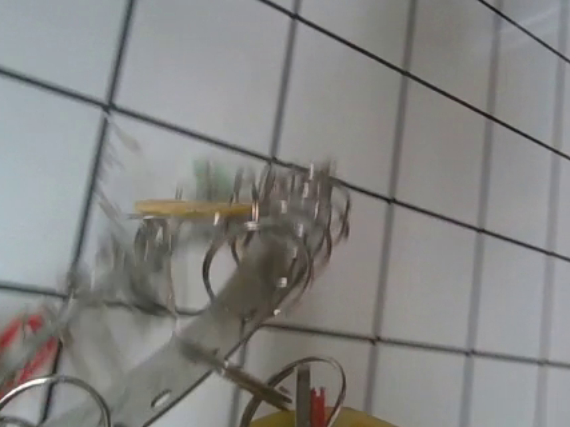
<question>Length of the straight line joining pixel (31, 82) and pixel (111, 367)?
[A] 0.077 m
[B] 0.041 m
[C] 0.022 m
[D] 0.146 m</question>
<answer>[D] 0.146 m</answer>
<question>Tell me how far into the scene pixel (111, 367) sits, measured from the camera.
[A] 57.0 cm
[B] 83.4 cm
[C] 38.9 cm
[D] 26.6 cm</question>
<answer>[D] 26.6 cm</answer>
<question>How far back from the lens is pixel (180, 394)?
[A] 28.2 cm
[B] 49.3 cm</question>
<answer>[A] 28.2 cm</answer>
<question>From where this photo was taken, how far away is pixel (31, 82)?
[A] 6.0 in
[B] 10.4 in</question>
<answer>[B] 10.4 in</answer>
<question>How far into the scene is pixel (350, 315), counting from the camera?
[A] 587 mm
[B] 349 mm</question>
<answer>[B] 349 mm</answer>
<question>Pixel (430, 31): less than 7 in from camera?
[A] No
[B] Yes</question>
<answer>[A] No</answer>
